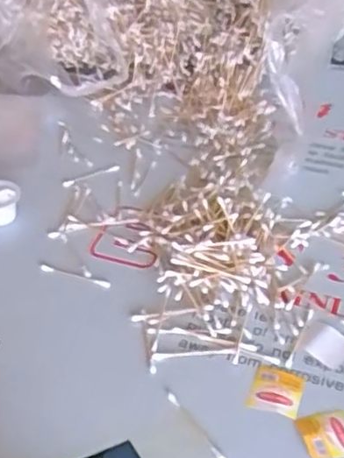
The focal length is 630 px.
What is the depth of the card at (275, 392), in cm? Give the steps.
Edge pixels: (251, 384), (301, 399)
Physical span ≈ 4.2 cm
Span in the image = √((301 - 251)² + (399 - 384)²) = 52 px
Distance = focal length · physical span / span in the image = 630 · 4.2 / 52 = 50.9 cm
